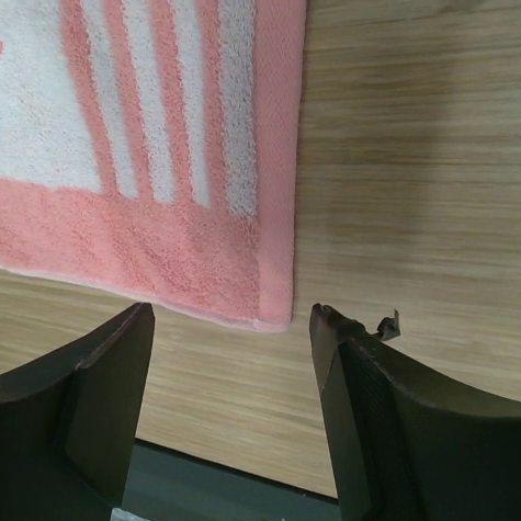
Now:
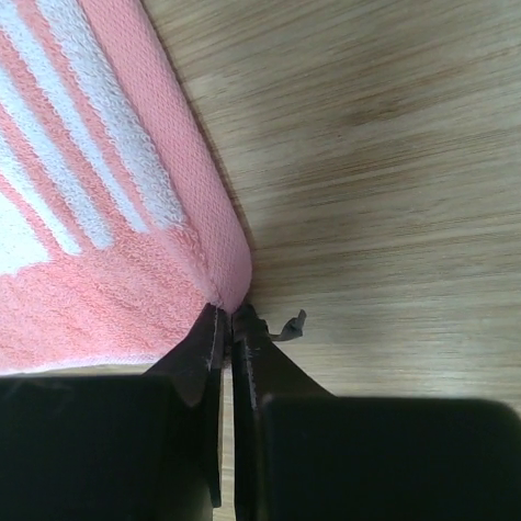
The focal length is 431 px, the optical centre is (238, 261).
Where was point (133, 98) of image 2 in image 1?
moved
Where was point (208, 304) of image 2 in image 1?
moved
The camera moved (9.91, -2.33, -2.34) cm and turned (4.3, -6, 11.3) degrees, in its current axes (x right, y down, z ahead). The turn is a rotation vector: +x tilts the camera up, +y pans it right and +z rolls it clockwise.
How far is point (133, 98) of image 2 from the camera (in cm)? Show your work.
Same point in image 1: it moved, so can't triangulate
Depth by eye ≈ 11.6 cm
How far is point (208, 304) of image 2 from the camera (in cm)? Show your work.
Same point in image 1: it moved, so can't triangulate
Depth by eye ≈ 14.1 cm
